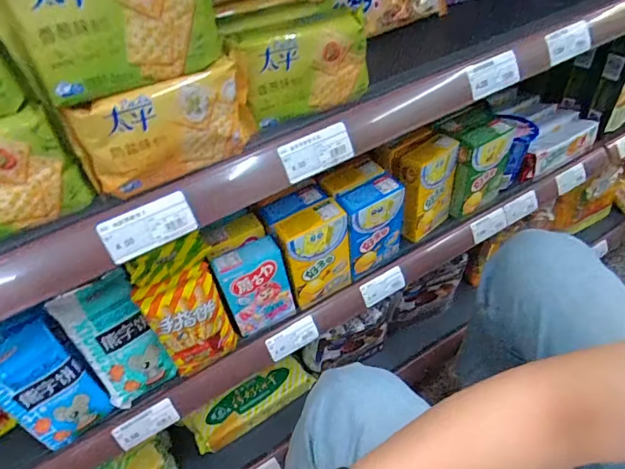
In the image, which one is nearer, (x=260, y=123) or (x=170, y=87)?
(x=170, y=87)

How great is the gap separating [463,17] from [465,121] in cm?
14.8

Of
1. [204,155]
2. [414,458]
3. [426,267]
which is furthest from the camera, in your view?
[426,267]

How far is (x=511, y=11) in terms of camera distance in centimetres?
68.2

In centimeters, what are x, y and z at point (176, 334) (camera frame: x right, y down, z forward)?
(-16.6, 12.2, 52.9)

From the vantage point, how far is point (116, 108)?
13.06 inches

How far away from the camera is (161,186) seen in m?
0.396

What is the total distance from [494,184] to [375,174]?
246 millimetres

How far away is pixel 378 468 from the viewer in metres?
0.282

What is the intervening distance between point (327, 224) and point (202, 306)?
18.7 cm

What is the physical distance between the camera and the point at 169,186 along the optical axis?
0.401 metres

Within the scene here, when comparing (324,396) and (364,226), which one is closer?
(324,396)

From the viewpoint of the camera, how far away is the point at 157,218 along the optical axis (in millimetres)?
392

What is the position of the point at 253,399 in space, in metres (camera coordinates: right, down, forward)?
(-0.111, 0.314, 0.812)

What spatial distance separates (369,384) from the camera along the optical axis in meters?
0.479

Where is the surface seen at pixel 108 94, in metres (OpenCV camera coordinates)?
(-0.154, -0.106, 0.334)

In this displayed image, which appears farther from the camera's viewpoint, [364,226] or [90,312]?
[364,226]

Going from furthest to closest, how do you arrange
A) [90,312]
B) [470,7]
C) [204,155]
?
[470,7], [90,312], [204,155]

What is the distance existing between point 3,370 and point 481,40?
0.807m

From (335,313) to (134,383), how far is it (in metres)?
0.302

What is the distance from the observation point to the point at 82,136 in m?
0.343

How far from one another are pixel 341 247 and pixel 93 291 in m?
0.318

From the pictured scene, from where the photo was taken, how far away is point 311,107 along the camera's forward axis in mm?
449
